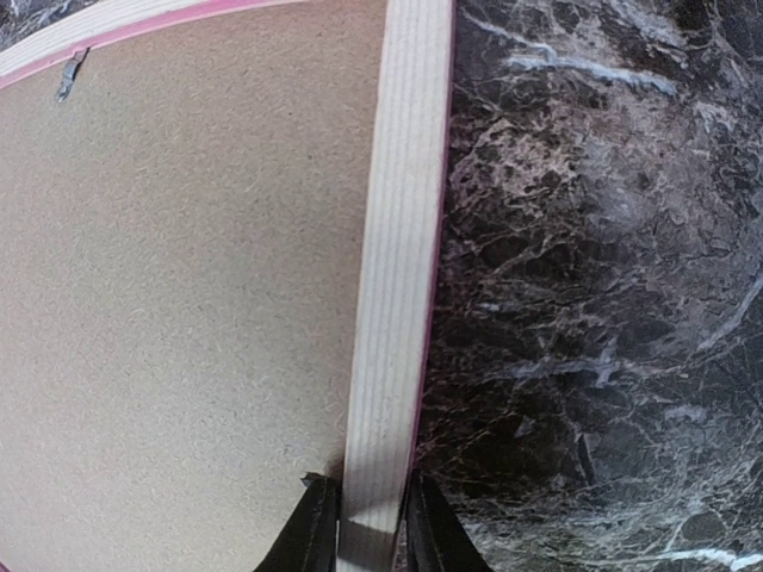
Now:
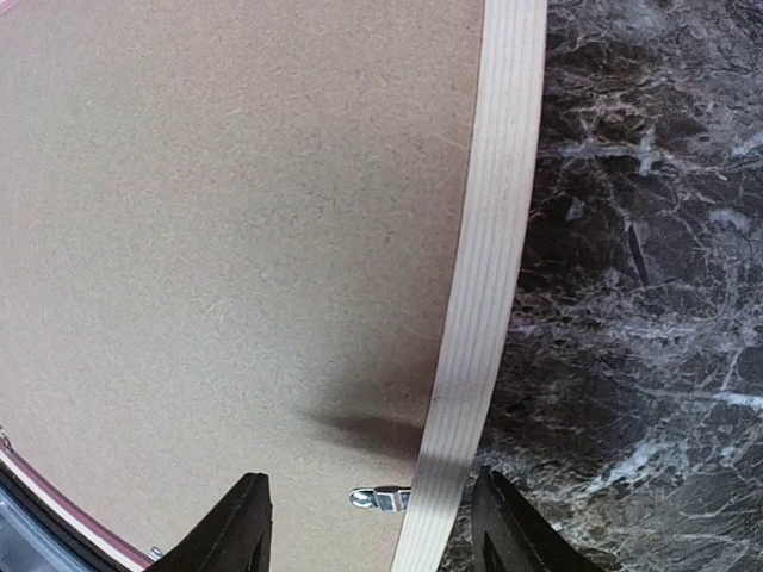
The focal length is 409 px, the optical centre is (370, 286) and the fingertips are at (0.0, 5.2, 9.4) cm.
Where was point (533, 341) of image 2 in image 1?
[478, 535]
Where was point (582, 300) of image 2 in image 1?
[527, 502]
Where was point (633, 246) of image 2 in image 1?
[582, 453]
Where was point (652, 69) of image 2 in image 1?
[623, 270]
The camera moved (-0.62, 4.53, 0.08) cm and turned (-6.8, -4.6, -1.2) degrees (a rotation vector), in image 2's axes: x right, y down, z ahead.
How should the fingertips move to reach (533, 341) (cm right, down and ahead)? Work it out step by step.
Match in image 1: (478, 535)
Lens distortion: too large to triangulate
Estimated depth ≈ 10.4 cm
Right of the camera ≈ 4.4 cm
Down from the camera ≈ 1.5 cm
From the fingertips = (right, down, depth) - fingertips = (4.4, 1.5, 10.4) - (0.0, 5.2, 9.4) = (4.4, -3.7, 1.0) cm
Would the fingertips close on that exact spot? no
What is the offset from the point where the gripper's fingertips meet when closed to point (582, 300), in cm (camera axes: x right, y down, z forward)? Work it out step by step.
Match in image 1: (527, 502)
Lens distortion: too large to triangulate
Estimated depth ≈ 9.8 cm
Right of the camera ≈ 5.6 cm
Down from the camera ≈ 0.4 cm
From the fingertips = (right, down, depth) - fingertips = (5.6, 0.4, 9.8) - (0.0, 5.2, 9.4) = (5.6, -4.8, 0.4) cm
Would the fingertips close on that exact spot? no
